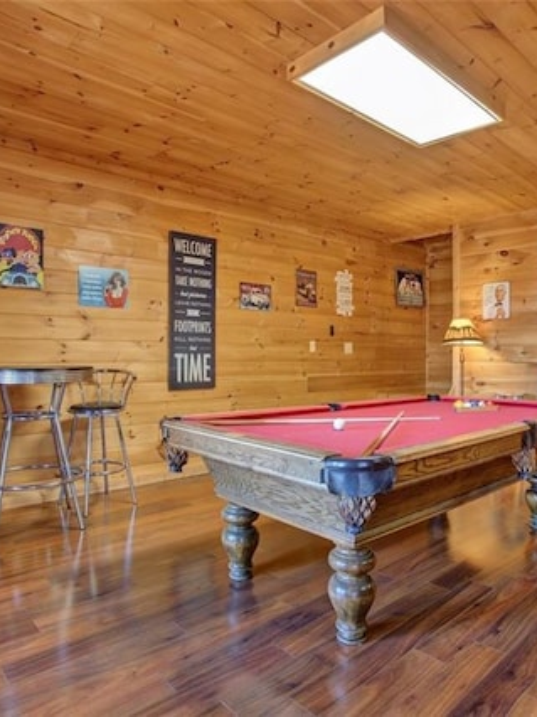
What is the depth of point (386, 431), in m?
1.906
